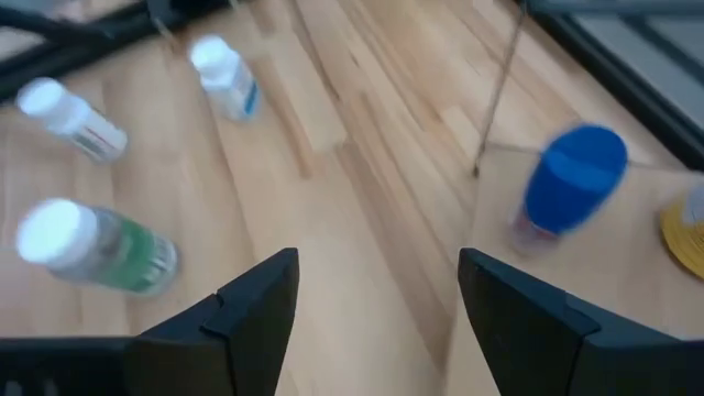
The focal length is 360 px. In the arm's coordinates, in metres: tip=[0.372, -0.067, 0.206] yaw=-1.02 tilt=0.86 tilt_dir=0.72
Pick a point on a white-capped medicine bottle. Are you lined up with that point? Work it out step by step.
White-capped medicine bottle: pixel (94, 248)
Spot straight below the gripper: (410, 340)
Gap right in the picture ≈ -0.227 m
Gap up in the picture ≈ 0.058 m
Picture right, in the arm's axes = (cos(yaw), sin(yaw)) = (cos(-1.02), sin(-1.02)) = (0.523, -0.852)
Picture up, in the arm's axes = (-sin(yaw), cos(yaw)) = (0.852, 0.523)
Move = gap right × picture right + gap up × picture up = -0.227 × (0.523, -0.852) + 0.058 × (0.852, 0.523) = (-0.069, 0.224) m
New position = tip + move = (0.372, -0.067) + (-0.069, 0.224) = (0.303, 0.157) m
Distance to move = √((-0.069)² + 0.224²) = 0.234 m
Lined up (within 0.02 m)? 0.234 ≥ 0.02, so no
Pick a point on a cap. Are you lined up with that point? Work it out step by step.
Cap: pixel (57, 231)
Spot straight below the gripper: (410, 340)
Gap right in the picture ≈ -0.243 m
Gap up in the picture ≈ 0.066 m
Picture right, in the arm's axes = (cos(yaw), sin(yaw)) = (cos(-1.02), sin(-1.02)) = (0.523, -0.852)
Picture up, in the arm's axes = (-sin(yaw), cos(yaw)) = (0.852, 0.523)
Move = gap right × picture right + gap up × picture up = -0.243 × (0.523, -0.852) + 0.066 × (0.852, 0.523) = (-0.071, 0.242) m
New position = tip + move = (0.372, -0.067) + (-0.071, 0.242) = (0.301, 0.175) m
Distance to move = √((-0.071)² + 0.242²) = 0.252 m
Lined up (within 0.02 m)? 0.252 ≥ 0.02, so no
